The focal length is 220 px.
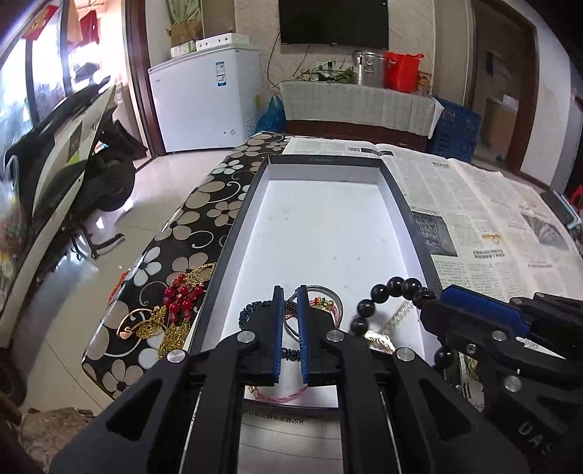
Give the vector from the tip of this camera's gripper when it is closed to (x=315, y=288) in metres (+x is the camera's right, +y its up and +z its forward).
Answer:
(0.023, -0.007, 0.059)

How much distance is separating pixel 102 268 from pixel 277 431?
1136 mm

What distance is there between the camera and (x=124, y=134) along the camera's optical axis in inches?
35.65

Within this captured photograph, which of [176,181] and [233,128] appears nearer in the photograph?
[176,181]

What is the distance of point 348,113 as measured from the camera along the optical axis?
4.660 feet

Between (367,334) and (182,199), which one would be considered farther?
(182,199)

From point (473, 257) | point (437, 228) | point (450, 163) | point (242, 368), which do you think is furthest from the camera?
point (450, 163)

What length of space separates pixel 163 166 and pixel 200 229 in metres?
1.714

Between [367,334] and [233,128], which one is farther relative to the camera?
[233,128]

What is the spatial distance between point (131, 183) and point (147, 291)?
1256 mm

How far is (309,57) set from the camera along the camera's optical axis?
57.04 inches

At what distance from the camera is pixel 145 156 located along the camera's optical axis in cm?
176.8

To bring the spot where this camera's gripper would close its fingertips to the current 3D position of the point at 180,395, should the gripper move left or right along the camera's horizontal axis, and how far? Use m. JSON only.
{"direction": "left", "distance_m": 0.033}

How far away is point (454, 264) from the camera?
0.199 meters

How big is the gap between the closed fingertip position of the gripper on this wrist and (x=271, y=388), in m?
0.069

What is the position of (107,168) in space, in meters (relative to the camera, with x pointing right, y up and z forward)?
(-0.934, 0.364, 0.834)

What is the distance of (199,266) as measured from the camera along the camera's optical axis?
0.710 feet

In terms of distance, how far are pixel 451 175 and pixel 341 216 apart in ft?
0.943

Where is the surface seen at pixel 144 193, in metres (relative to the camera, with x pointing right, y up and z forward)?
(-0.982, 0.317, 1.282)

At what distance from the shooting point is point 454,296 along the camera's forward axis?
0.097 metres

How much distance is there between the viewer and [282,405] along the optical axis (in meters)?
0.103

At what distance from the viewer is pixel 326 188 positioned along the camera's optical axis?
1.004ft

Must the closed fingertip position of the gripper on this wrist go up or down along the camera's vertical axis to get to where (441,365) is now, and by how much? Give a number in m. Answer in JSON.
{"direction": "down", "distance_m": 0.042}

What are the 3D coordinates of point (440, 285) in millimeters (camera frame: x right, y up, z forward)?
(113, -34, 138)

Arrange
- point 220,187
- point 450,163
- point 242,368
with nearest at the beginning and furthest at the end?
1. point 242,368
2. point 220,187
3. point 450,163

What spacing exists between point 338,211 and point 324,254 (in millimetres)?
74

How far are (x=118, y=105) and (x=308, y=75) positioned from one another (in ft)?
5.763
